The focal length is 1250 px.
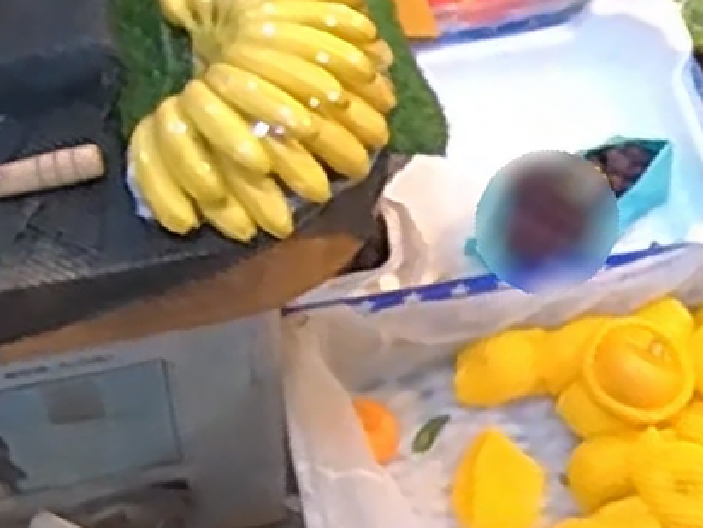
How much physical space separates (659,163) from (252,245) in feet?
2.500

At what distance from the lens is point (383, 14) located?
101.1cm

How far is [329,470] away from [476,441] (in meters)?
0.205

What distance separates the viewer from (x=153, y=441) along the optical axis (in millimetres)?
1409

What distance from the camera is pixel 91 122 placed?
0.946 metres

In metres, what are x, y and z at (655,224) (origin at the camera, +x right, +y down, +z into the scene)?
(0.360, -0.048, 1.524)

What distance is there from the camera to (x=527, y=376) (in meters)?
1.378

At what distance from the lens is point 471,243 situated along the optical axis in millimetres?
1515

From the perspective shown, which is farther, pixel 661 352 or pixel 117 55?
pixel 661 352

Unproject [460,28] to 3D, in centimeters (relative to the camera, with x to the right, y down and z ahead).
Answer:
(13.6, -29.5, 157.1)

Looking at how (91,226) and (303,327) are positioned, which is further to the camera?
(303,327)

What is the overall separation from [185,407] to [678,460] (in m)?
0.504

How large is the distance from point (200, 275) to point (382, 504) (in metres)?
0.418

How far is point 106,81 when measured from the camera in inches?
36.95

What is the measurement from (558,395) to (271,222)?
0.585 metres

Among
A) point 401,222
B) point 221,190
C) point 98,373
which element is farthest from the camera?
point 401,222

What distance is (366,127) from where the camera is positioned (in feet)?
2.968

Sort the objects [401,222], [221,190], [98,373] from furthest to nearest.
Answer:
[401,222], [98,373], [221,190]

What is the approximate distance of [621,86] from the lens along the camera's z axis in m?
1.557

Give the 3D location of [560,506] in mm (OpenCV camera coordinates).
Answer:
(217, 254, 1346)

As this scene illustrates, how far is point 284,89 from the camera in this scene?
916mm

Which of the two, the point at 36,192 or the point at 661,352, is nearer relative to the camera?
the point at 36,192

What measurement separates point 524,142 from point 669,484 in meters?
0.495
